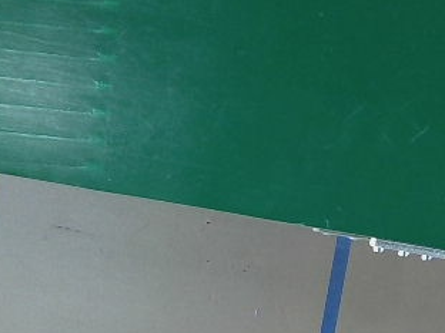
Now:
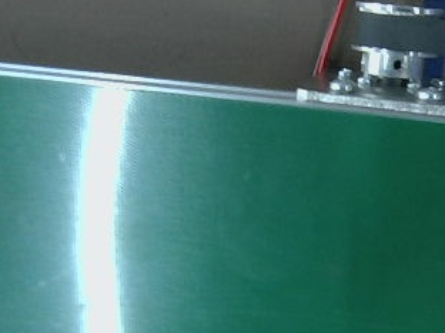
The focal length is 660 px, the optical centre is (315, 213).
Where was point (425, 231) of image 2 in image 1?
[392, 25]
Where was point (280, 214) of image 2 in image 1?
[314, 12]
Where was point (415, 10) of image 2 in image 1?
out of view
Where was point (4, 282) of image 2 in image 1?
[146, 48]
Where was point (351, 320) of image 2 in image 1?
[348, 77]
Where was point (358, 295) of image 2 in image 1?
[353, 61]
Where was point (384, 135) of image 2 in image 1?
out of view
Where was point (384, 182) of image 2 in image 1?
out of view
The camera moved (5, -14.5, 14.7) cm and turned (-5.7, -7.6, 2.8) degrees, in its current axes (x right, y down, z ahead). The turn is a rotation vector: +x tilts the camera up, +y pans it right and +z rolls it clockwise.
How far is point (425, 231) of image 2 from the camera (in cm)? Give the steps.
Match in image 1: (392, 25)
Lens distortion: small
Without the rotation = (392, 25) rotated by (5.7, 7.6, -2.8) degrees = (475, -60)
Shift in y = -60 - 231 = -291 px
Pixels from centre = -60 - 213 = -273 px
Depth = (focal length * move down - pixels from centre * move ahead) / shift = (660 * (-14.5) - (-273) * 14.7) / (-291) = (-9570 - (-4013.1)) / (-291) = -5556.9 / (-291) = 19.1 cm
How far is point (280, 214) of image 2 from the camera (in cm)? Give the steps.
Match in image 1: (314, 12)
Lens distortion: small
Without the rotation = (314, 12) rotated by (5.7, 7.6, -2.8) degrees = (392, -66)
Shift in y = -66 - 214 = -280 px
Pixels from centre = -66 - 213 = -279 px
Depth = (focal length * move down - pixels from centre * move ahead) / shift = (660 * (-14.5) - (-279) * 14.7) / (-280) = (-9570 - (-4101.3)) / (-280) = -5468.7 / (-280) = 19.5 cm
